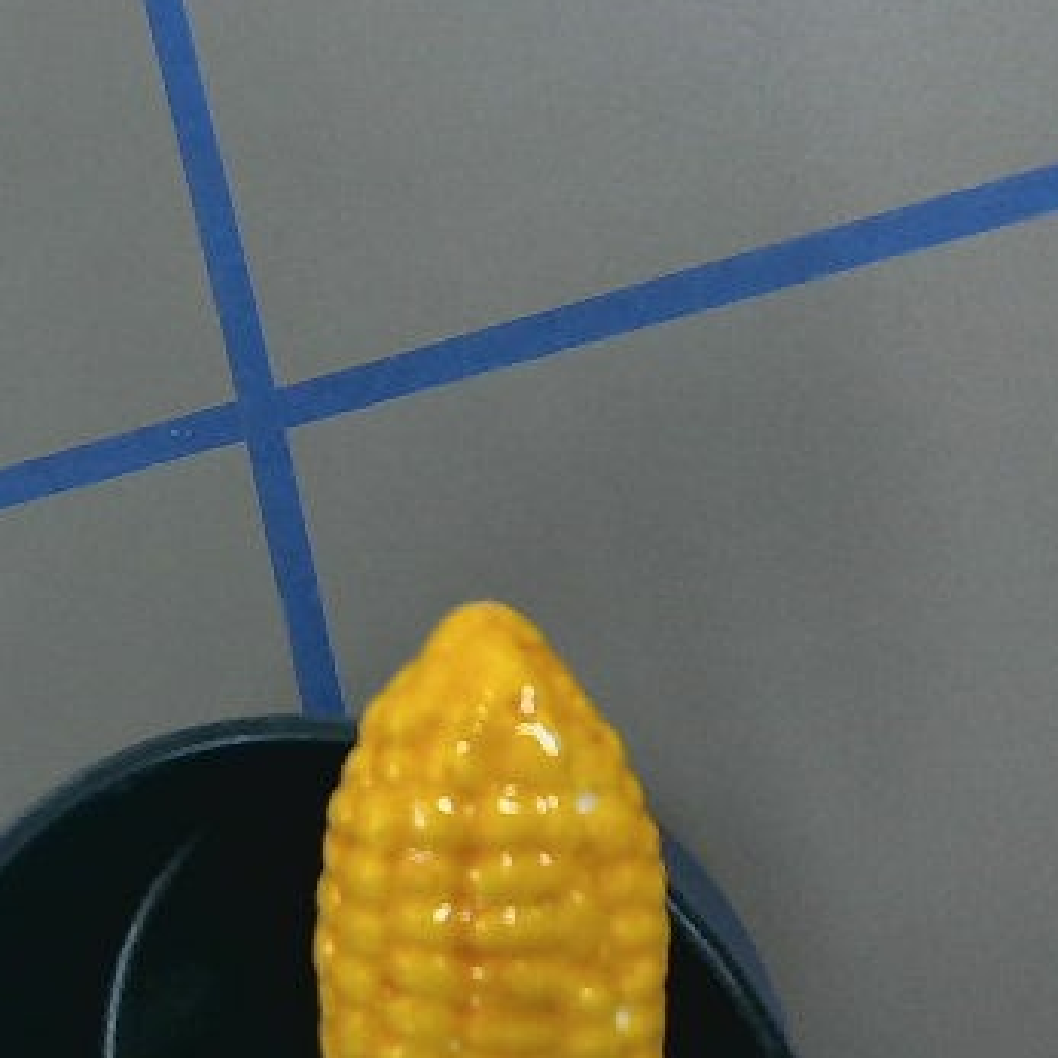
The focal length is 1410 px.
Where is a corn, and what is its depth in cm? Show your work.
Pixel: (492, 934)
Endpoints: (318, 905), (663, 905)
Size in the image = 663 - 318 = 345 px
Actual size ≈ 3.6 cm
Distance from the camera = focal length · actual size / size in the image = 1410 · 3.6 / 345 = 14.7 cm
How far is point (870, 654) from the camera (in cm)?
30.0
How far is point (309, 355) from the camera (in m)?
0.339
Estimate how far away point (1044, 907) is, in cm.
28.7
